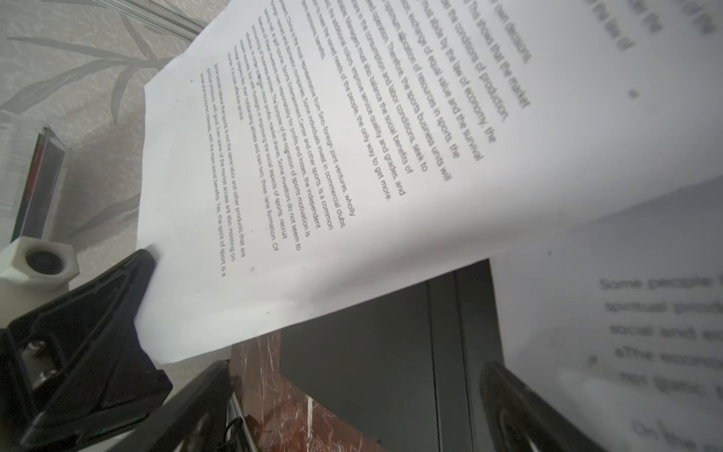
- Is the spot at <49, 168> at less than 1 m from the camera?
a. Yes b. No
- a.
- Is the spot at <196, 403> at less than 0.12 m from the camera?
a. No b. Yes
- b.
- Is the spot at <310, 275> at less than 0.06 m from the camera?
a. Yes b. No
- b.
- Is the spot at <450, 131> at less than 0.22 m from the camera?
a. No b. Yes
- b.
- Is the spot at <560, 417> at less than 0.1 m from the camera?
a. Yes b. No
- a.
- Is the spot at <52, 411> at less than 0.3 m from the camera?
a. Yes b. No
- a.
